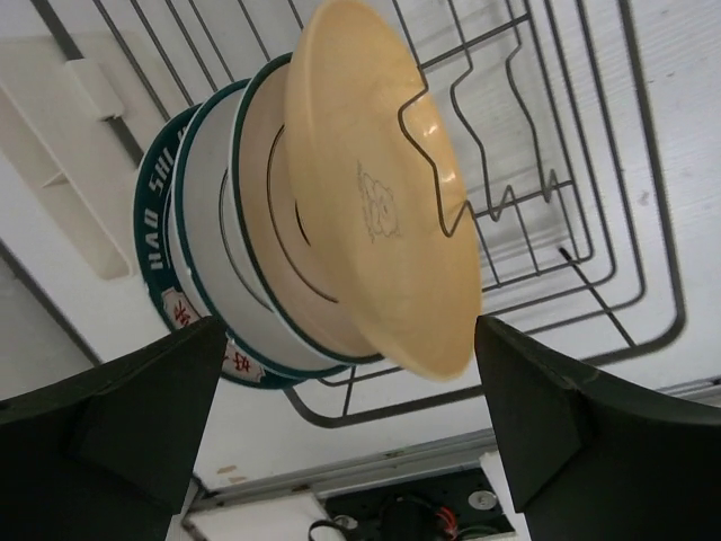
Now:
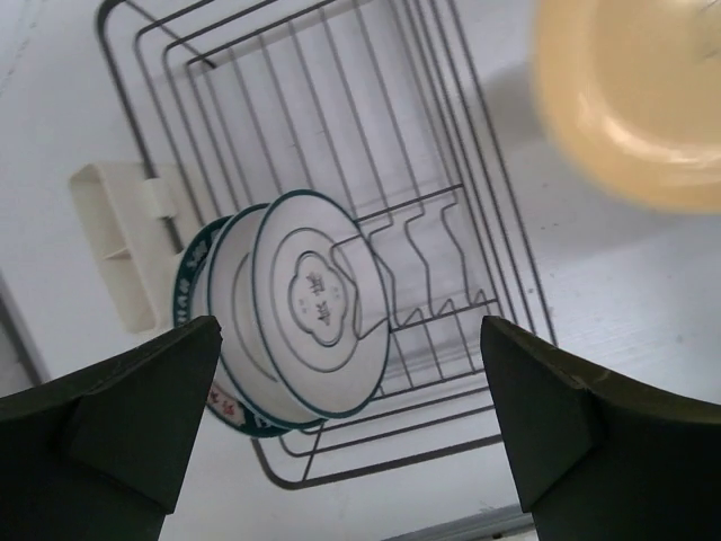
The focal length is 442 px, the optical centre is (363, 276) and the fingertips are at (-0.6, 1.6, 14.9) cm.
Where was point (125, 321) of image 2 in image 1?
[93, 266]
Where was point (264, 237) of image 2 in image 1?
[249, 139]
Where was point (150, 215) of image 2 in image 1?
[87, 115]
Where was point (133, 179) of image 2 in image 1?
[46, 63]
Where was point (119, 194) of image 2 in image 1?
[25, 92]
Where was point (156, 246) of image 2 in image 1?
[104, 160]
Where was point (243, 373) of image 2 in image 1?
[245, 318]
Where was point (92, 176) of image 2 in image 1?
out of view
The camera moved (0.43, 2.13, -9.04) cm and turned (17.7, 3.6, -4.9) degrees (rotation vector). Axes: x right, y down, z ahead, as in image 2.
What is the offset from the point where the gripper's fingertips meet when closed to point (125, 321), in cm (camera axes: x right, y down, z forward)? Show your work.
In image 1: (93, 266)
Lens distortion: small
With the camera's turn undone = (93, 266) rotated by (-17.7, -3.6, 4.9) degrees = (39, 382)
Disparity in x = 39 - 125 = -86 px
Pixels from centre = 39 - 363 = -324 px
Depth = (focal length × move right - pixels from centre × move ahead) / disparity = (442 × 0.43 - (-324) × (-9.04)) / (-86) = (190.06 - 2928.96) / (-86) = -2738.9 / (-86) = 31.8 cm
Right of the camera = (x - centre x) × depth / focal length = (125 - 363) × 31.8 / 442 = -17.1 cm
Down from the camera = (y - centre y) × depth / focal length = (321 - 276) × 31.8 / 442 = 3.2 cm
From the fingertips = (right, down, depth) - fingertips = (-17.1, 3.2, 31.8) - (-0.6, 1.6, 14.9) = (-16.5, 1.6, 16.9) cm
Between the fingers? no
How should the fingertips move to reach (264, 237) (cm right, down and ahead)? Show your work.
In image 1: (249, 139)
Lens distortion: small
With the camera's turn undone = (249, 139) rotated by (-17.7, -3.6, 4.9) degrees = (231, 269)
Disparity in x = 231 - 264 = -33 px
Pixels from centre = 231 - 363 = -132 px
Depth = (focal length × move right - pixels from centre × move ahead) / disparity = (442 × 0.43 - (-132) × (-9.04)) / (-33) = (190.06 - 1193.28) / (-33) = -1003.22 / (-33) = 30.4 cm
Right of the camera = (x - centre x) × depth / focal length = (264 - 363) × 30.4 / 442 = -6.8 cm
Down from the camera = (y - centre y) × depth / focal length = (237 - 276) × 30.4 / 442 = -2.7 cm
From the fingertips = (right, down, depth) - fingertips = (-6.8, -2.7, 30.4) - (-0.6, 1.6, 14.9) = (-6.2, -4.3, 15.5) cm
Between the fingers? no
